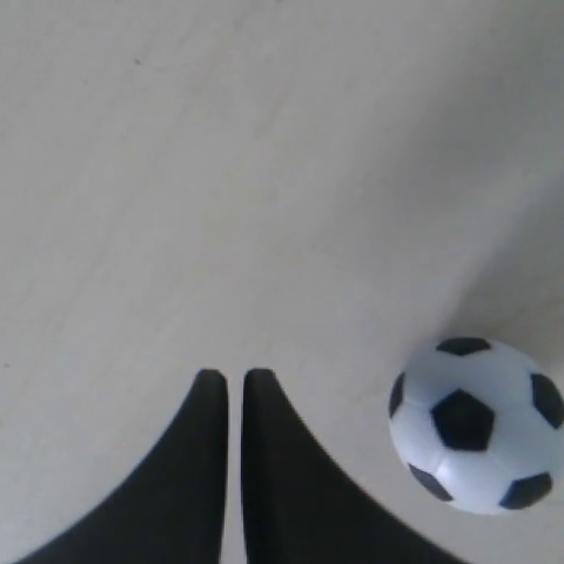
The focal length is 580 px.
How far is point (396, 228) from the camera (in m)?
0.135
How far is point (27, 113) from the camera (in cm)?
13.8
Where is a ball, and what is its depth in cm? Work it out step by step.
Position in the image: (476, 427)
Opposite edges: (421, 484), (538, 367)
Apparent span = sqrt((538 - 421)**2 + (484 - 367)**2) = 165 px
Physical span ~ 3.3 cm
Distance from the camera = focal length * physical span / apparent span = 580 * 3.3 / 165 = 11.6 cm
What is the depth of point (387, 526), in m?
0.066
